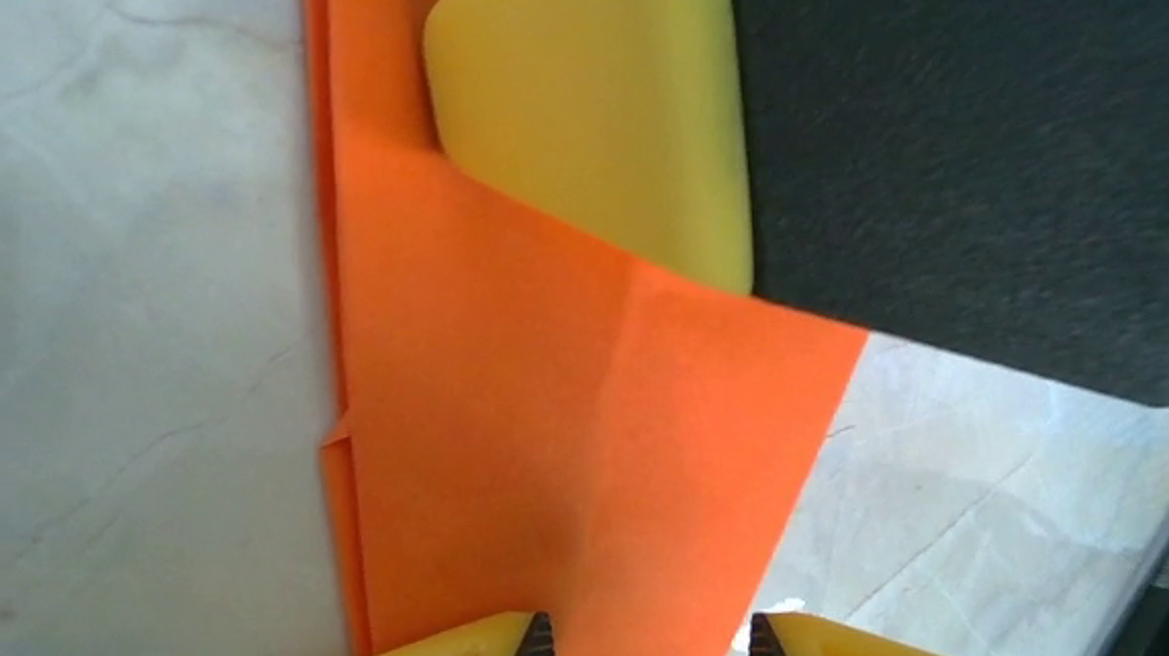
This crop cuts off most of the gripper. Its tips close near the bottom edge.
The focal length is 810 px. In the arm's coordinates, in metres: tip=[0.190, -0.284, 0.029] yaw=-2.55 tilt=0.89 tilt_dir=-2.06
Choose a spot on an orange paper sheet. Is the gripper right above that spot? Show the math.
Orange paper sheet: at (579, 438)
Where the gripper would land: (570, 621)
Offset right in the picture ≈ 0.001 m
Offset up in the picture ≈ 0.023 m
Picture right, in the arm's axes = (cos(yaw), sin(yaw)) = (cos(-2.55), sin(-2.55)) = (-0.830, -0.558)
Picture up, in the arm's axes = (-sin(yaw), cos(yaw)) = (0.558, -0.830)
Move = offset right · picture right + offset up · picture up = 0.001 · (-0.830, -0.558) + 0.023 · (0.558, -0.830) = (0.012, -0.020) m
Goal = tip + move = (0.190, -0.284) + (0.012, -0.020) = (0.202, -0.304) m
Length of the move = √(0.012² + (-0.020)²) = 0.023 m
Lined up (within 0.02 m)? 0.023 ≥ 0.02, so no
